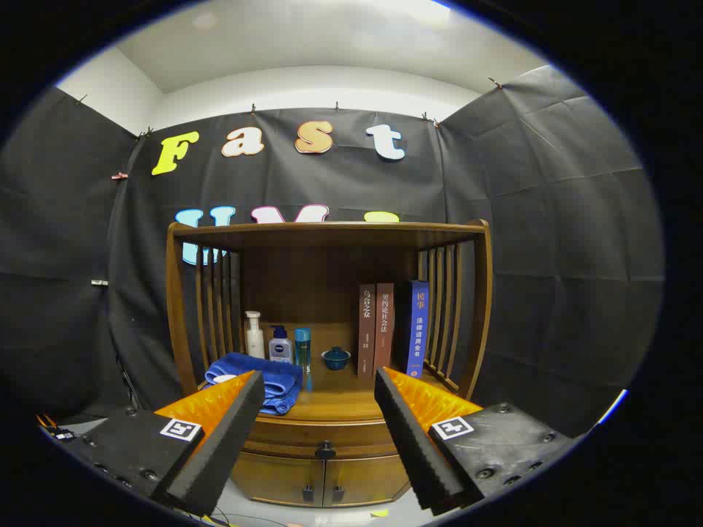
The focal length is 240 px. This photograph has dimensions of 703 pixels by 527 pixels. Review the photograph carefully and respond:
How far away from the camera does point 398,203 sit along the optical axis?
1155mm

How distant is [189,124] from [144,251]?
3.137ft

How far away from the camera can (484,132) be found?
101.2cm

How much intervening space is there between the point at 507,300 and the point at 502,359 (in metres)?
0.294

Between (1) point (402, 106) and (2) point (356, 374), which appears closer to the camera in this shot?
(2) point (356, 374)

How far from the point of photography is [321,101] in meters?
1.233

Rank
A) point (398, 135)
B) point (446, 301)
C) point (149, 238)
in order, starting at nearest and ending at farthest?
point (446, 301) < point (149, 238) < point (398, 135)

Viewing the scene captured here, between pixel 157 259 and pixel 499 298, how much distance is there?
161.3 cm

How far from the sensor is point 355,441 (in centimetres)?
33.8

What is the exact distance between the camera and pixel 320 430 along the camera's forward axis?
0.317 metres

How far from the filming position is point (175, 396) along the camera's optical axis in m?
0.855

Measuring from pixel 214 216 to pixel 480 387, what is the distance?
158.3 centimetres

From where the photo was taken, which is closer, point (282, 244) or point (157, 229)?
point (282, 244)

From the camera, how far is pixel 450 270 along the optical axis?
0.532m

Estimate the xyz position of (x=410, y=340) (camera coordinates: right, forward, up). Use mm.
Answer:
(142, 523, -203)

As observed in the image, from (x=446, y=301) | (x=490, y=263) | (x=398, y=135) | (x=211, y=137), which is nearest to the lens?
(x=490, y=263)

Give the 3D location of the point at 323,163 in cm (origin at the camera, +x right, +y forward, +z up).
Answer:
(-13.0, 113.2, 59.2)

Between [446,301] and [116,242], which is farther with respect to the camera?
[116,242]

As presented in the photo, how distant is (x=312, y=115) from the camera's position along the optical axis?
1183 mm

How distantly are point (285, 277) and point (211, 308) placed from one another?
0.858 feet

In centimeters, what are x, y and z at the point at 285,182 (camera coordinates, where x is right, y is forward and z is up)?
(-30.8, 107.9, 45.7)

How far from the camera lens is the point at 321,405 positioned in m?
0.387

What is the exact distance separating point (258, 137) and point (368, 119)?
682mm
